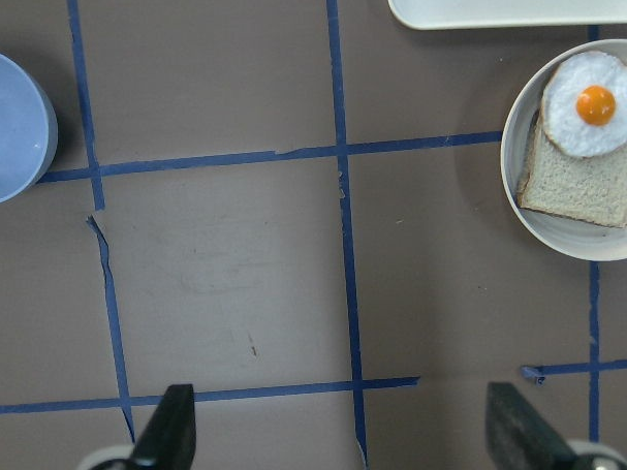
position of the bread wrt camera, x forward, y right, z down, units cm?
(43.8, 24.0, -3.5)
Give the position of the fried egg in the camera frame (x forward, y right, z down), in cm.
(42.0, 25.0, -11.1)
